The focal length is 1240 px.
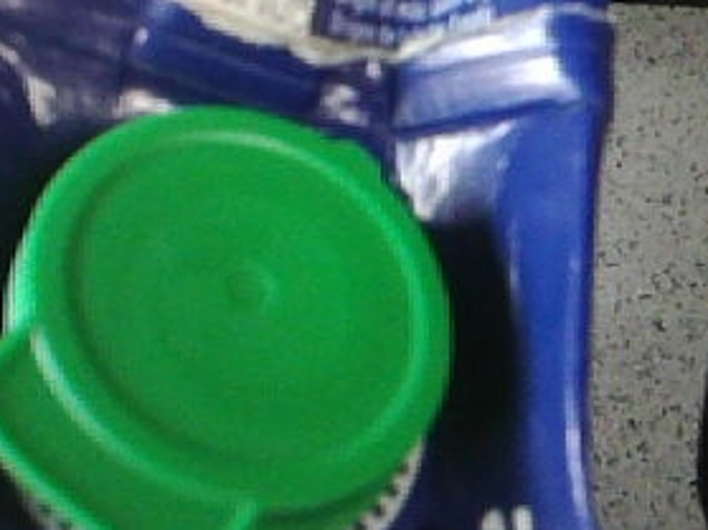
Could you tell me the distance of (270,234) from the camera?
88mm

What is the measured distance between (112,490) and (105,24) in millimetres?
37

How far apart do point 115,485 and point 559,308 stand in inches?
1.34

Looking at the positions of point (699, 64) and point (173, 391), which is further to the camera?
point (699, 64)

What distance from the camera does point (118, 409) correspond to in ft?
0.257

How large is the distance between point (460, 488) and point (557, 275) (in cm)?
1.7

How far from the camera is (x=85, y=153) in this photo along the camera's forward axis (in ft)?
0.284

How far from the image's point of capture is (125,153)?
87mm

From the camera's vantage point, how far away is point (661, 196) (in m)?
0.352

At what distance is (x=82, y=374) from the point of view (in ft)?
0.257

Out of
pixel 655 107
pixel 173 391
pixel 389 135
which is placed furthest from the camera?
pixel 655 107

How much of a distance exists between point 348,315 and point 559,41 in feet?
0.097

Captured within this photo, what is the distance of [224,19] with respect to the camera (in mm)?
100

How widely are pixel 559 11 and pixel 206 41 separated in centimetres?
2.9

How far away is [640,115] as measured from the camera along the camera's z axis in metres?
0.371

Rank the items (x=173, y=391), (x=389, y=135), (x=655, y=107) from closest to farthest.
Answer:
1. (x=173, y=391)
2. (x=389, y=135)
3. (x=655, y=107)

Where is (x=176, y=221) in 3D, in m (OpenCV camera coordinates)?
(-0.012, -0.003, 0.086)

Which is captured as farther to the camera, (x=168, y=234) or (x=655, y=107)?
(x=655, y=107)

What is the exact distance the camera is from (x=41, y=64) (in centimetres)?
9.3

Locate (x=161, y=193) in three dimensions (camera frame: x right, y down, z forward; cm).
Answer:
(-1.3, -0.5, 8.6)

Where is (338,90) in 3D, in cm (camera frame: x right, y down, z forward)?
(-0.1, -1.5, 10.3)

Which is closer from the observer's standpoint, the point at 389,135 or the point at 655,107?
the point at 389,135

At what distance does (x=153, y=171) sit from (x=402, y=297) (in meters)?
0.020
